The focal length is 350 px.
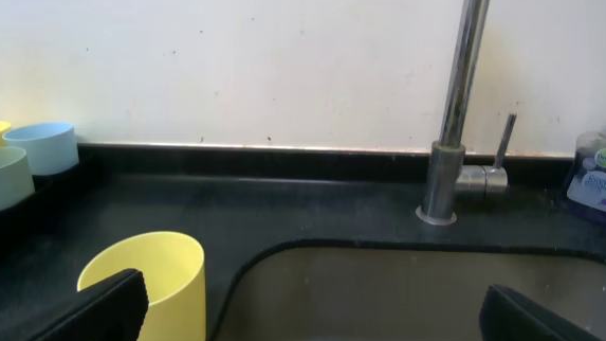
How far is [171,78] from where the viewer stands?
47.3cm

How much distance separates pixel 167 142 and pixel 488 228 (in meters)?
0.444

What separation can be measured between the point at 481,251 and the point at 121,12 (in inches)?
20.44

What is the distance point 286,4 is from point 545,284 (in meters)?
0.437

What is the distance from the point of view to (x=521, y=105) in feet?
1.489

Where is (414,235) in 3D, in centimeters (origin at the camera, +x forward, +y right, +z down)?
(38.5, 12.5, 7.3)

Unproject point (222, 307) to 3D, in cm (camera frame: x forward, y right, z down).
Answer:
(30.1, -6.9, 11.9)

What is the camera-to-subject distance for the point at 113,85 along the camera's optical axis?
48.3cm

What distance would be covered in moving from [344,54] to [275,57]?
0.291ft

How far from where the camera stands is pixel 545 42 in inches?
16.57

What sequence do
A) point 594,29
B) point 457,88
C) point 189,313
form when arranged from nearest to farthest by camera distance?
1. point 189,313
2. point 457,88
3. point 594,29

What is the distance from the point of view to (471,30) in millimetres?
326

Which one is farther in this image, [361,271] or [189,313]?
[361,271]

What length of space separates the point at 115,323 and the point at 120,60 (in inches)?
18.49

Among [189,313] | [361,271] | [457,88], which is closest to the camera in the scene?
[189,313]

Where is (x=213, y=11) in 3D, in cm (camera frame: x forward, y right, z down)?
(43.4, -11.1, -19.8)

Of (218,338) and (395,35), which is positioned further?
(395,35)

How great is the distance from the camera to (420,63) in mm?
440

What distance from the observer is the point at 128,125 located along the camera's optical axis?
0.507 metres

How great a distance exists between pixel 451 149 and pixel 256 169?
264mm

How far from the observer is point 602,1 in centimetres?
39.8

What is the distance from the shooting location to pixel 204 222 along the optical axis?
1.363 ft
